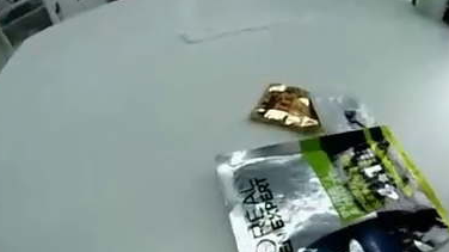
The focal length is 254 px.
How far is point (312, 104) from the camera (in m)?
0.230
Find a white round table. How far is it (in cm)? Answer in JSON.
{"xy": [88, 161], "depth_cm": 19.3}
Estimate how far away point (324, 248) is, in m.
0.134
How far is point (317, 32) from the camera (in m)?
0.369
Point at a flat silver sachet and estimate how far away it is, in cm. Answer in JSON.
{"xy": [332, 212], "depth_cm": 15.0}
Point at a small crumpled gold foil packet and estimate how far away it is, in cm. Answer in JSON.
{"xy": [285, 107], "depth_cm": 22.7}
